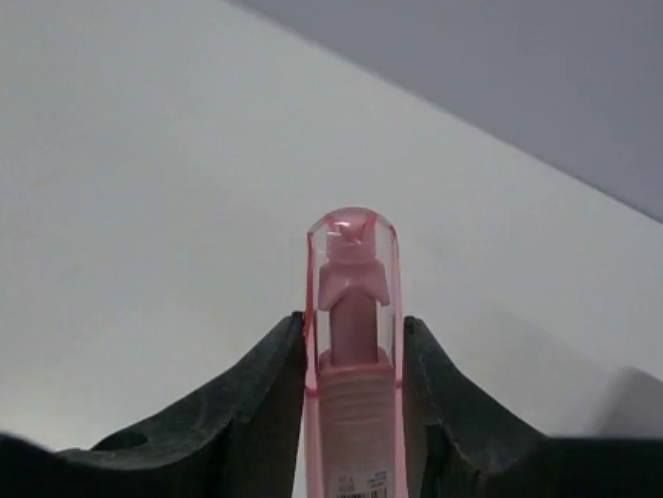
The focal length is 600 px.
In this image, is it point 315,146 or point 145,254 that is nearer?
point 145,254

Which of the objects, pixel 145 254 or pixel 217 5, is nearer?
pixel 145 254

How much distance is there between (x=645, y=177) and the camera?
19.36 inches

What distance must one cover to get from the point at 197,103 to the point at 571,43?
30.9 centimetres

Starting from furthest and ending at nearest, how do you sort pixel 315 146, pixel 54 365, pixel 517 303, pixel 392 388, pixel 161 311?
pixel 315 146
pixel 517 303
pixel 161 311
pixel 54 365
pixel 392 388

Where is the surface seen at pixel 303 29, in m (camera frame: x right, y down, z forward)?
(-0.027, -0.214, 0.594)

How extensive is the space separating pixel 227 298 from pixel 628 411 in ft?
0.97

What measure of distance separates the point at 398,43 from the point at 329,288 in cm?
45.8

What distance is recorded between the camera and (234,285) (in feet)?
1.42

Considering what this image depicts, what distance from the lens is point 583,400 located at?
0.41 meters

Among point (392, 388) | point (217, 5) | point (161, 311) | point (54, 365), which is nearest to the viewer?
point (392, 388)

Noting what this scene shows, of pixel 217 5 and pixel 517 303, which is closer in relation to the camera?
pixel 517 303

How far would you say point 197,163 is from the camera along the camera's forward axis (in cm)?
48.9

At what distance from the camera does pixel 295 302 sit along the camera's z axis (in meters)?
0.43

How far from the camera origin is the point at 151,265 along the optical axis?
43.5 centimetres

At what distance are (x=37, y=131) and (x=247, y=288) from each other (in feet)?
0.71

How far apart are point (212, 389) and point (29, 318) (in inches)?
13.85

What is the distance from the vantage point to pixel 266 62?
0.56 m

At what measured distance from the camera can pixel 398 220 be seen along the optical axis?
48.0cm

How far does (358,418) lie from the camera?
0.14 m

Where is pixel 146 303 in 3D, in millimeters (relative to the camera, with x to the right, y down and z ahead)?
(-125, 37, 418)

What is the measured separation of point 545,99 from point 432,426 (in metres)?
0.47

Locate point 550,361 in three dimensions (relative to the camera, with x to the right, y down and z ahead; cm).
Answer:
(15.9, 8.2, 42.6)
